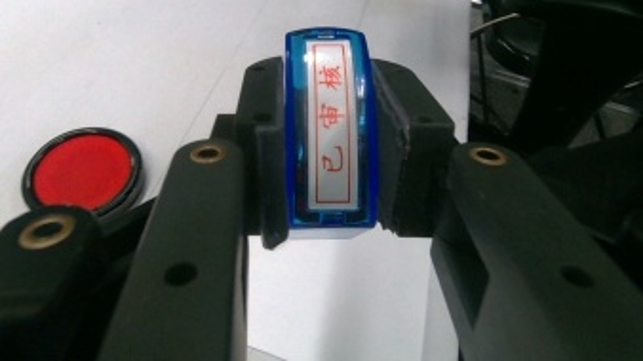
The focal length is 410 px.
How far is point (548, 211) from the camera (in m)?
0.07
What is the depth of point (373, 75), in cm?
10.9
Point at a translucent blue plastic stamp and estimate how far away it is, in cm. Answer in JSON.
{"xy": [331, 128], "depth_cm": 10.1}
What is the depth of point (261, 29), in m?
0.37
